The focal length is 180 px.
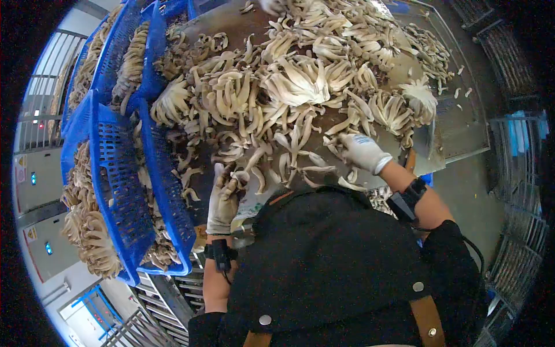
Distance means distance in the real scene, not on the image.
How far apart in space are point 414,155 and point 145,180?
0.83m

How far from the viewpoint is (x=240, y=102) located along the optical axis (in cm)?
41.0

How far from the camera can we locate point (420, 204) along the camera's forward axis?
272mm

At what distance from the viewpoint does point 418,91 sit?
0.35 metres

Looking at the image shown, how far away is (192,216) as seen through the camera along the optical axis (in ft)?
1.91

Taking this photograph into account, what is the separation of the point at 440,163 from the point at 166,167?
3.147 ft

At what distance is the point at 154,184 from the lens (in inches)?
16.68

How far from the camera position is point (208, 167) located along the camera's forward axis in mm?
545

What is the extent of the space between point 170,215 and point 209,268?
21.6 cm

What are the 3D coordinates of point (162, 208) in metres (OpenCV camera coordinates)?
(-0.354, 0.085, 0.428)

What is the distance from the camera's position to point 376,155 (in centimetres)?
34.3

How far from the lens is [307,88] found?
0.37 meters

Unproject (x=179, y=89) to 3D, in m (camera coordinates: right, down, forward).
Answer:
(-0.323, -0.277, 0.430)

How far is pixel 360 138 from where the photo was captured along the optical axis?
37.6 centimetres

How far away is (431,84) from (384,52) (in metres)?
0.35

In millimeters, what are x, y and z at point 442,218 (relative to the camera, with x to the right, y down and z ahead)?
(343, 84, 259)
